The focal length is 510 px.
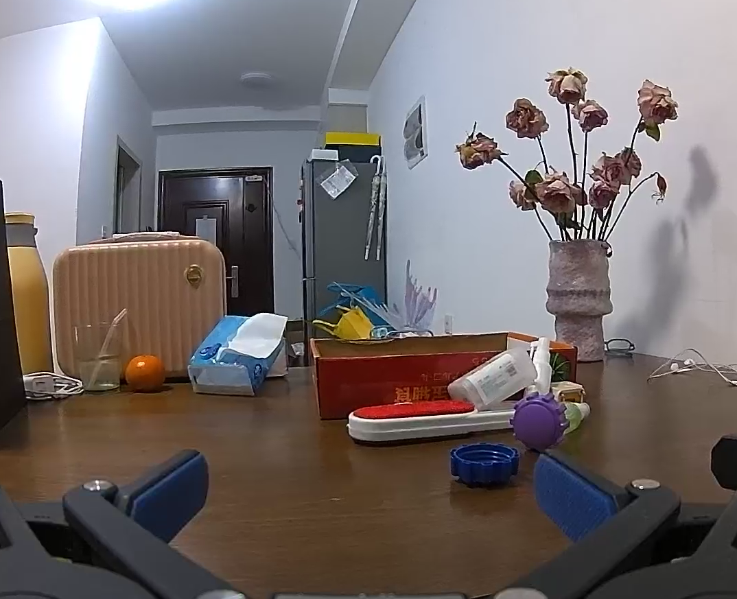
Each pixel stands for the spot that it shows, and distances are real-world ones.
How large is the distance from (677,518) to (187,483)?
117mm

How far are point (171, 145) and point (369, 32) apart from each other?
2686 millimetres

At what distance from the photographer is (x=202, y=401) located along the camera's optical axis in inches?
25.98

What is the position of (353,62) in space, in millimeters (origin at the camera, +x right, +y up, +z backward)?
(-112, 1758, -3526)

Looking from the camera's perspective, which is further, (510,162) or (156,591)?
(510,162)

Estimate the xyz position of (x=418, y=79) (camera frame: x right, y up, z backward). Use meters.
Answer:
(0.275, 1.242, -2.698)

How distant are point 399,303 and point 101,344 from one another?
8.351 feet

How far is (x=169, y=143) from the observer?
482.6cm

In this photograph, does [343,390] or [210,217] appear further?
[210,217]

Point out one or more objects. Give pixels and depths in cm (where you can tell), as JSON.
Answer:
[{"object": "red cardboard box", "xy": [403, 374], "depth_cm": 58.3}, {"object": "white bottle", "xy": [495, 380], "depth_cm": 52.0}, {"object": "glass", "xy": [98, 361]}, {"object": "purple cap", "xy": [540, 419], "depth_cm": 42.1}, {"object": "pink case", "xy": [139, 302], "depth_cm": 78.7}, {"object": "tissue pack", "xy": [237, 354], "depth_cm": 69.1}]

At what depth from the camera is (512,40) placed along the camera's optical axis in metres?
1.579

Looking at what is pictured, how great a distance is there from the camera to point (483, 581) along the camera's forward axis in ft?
0.757

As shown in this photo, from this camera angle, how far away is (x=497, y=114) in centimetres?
175.3

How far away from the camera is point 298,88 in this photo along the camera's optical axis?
4.341 meters

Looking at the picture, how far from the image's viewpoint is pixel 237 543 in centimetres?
27.7

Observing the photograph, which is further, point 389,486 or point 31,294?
point 31,294

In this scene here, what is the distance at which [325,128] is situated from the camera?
4220mm

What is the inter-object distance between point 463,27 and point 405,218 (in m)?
1.284
